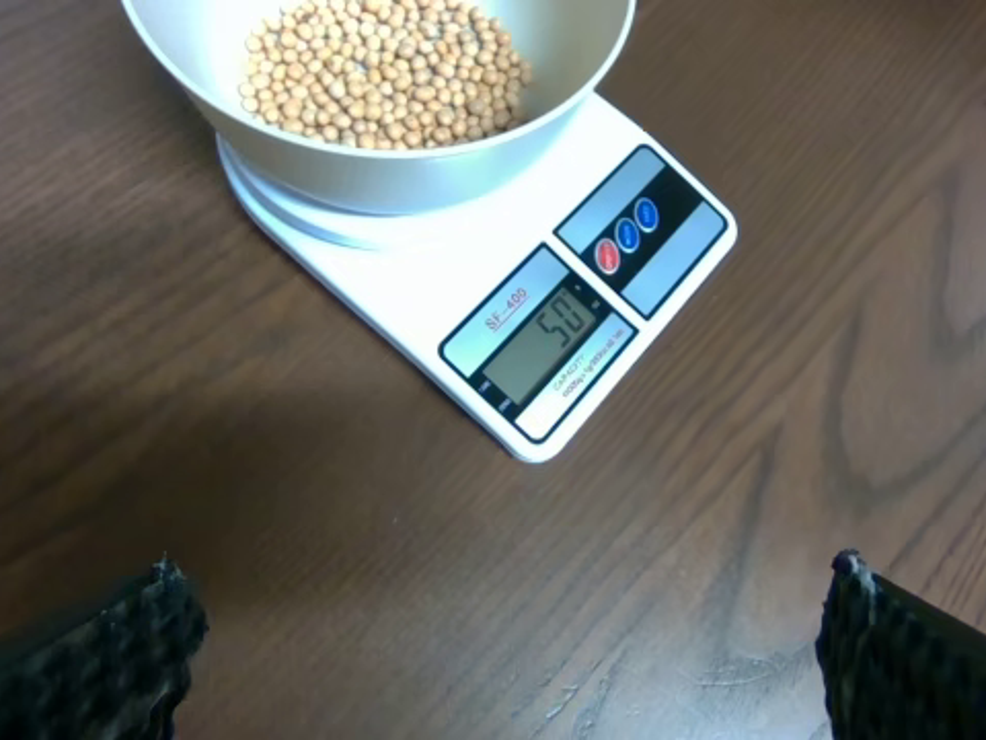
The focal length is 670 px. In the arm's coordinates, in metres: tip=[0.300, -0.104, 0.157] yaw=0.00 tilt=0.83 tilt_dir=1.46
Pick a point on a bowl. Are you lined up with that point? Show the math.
Bowl: pixel (567, 31)
Where the gripper would land, going straight down: (460, 620)
Gap right in the picture ≈ 0.030 m
Gap up in the picture ≈ 0.212 m
Picture right, in the arm's axes = (cos(yaw), sin(yaw)) = (cos(0.00), sin(0.00)) = (1.000, 0.000)
Picture up, in the arm's axes = (-sin(yaw), cos(yaw)) = (0.000, 1.000)
Move = gap right × picture right + gap up × picture up = 0.030 × (1.000, 0.000) + 0.212 × (0.000, 1.000) = (0.030, 0.212) m
Target = tip + move = (0.300, -0.104) + (0.030, 0.212) = (0.330, 0.108) m
Distance to move = √(0.030² + 0.212²) = 0.214 m
Lined up (within 0.02 m)? 0.214 ≥ 0.02, so no
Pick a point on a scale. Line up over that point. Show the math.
Scale: pixel (522, 286)
Where the gripper would land, going straight down: (460, 620)
Gap right in the picture ≈ 0.019 m
Gap up in the picture ≈ 0.128 m
Picture right, in the arm's axes = (cos(yaw), sin(yaw)) = (cos(0.00), sin(0.00)) = (1.000, 0.000)
Picture up, in the arm's axes = (-sin(yaw), cos(yaw)) = (0.000, 1.000)
Move = gap right × picture right + gap up × picture up = 0.019 × (1.000, 0.000) + 0.128 × (0.000, 1.000) = (0.019, 0.128) m
Target = tip + move = (0.300, -0.104) + (0.019, 0.128) = (0.319, 0.024) m
Distance to move = √(0.019² + 0.128²) = 0.129 m
Lined up before the move (within 0.02 m)? 0.129 ≥ 0.02, so no
